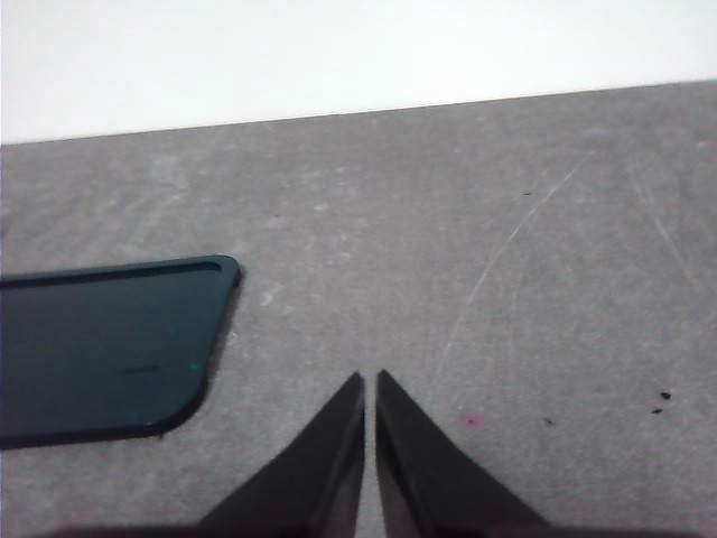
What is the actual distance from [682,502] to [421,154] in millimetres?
409

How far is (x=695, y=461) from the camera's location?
0.223 m

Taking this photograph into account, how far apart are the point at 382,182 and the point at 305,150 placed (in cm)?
13.5

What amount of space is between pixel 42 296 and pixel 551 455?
0.361m

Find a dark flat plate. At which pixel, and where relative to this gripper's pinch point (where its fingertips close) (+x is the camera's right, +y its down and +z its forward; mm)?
(106, 342), offset (-167, 18, 200)

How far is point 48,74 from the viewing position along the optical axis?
0.648 meters

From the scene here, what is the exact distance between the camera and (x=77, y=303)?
14.31 inches

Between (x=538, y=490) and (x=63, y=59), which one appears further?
(x=63, y=59)

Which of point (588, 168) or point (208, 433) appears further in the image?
point (588, 168)

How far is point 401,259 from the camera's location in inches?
14.96

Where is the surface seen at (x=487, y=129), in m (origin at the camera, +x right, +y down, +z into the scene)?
(0.140, -0.161, 0.590)

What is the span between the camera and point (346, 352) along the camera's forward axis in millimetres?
301

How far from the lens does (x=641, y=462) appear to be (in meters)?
0.225

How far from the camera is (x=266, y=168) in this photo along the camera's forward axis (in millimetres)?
551

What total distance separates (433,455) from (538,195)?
1.311 ft

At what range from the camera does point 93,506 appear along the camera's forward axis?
231 mm

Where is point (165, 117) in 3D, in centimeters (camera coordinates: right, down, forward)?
(-27.1, -20.2, 68.1)

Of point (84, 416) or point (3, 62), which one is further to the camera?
point (3, 62)
